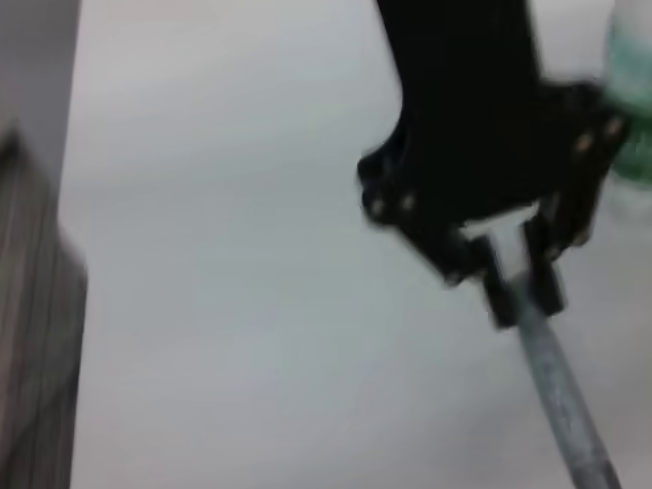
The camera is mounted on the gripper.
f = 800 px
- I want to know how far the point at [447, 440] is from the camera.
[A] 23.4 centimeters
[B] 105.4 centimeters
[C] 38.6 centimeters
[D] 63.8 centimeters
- [C]
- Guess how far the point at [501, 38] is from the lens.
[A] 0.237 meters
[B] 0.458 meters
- [A]
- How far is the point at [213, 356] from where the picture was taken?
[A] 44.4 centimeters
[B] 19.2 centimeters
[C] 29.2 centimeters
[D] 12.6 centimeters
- [A]
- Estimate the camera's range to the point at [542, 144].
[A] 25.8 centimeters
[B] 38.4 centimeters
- [A]
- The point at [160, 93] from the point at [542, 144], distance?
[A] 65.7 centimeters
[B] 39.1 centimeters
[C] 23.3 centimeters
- [B]
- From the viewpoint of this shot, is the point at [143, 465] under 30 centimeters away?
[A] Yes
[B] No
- [B]
